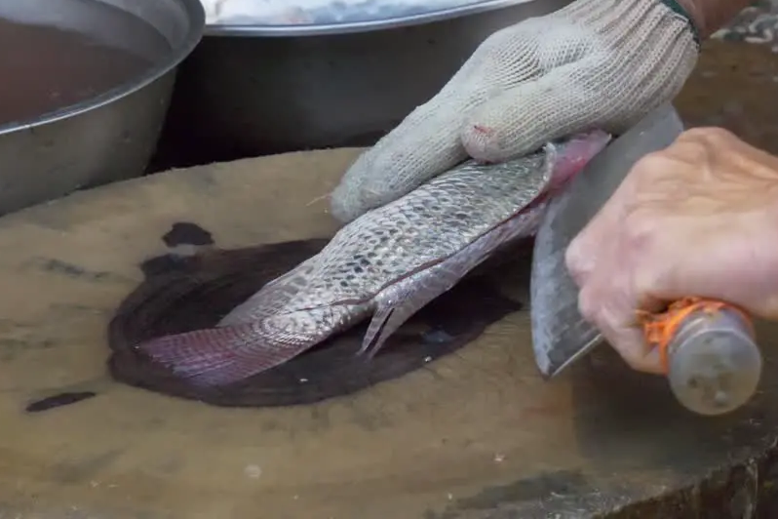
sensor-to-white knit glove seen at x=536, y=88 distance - 103.6 centimeters
